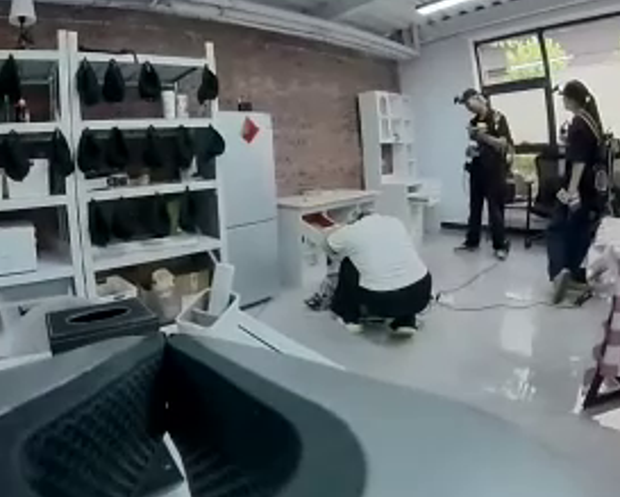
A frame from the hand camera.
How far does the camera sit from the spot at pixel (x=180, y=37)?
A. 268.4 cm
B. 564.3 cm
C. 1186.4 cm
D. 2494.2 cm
A
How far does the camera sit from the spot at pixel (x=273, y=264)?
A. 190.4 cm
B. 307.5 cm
B
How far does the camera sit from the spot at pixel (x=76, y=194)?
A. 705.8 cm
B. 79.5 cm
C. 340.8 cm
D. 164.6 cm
D
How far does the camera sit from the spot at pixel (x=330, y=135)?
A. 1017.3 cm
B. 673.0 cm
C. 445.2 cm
C
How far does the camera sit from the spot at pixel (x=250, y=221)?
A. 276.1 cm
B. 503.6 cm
A
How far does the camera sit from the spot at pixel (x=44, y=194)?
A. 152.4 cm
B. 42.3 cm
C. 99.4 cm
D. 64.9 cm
A
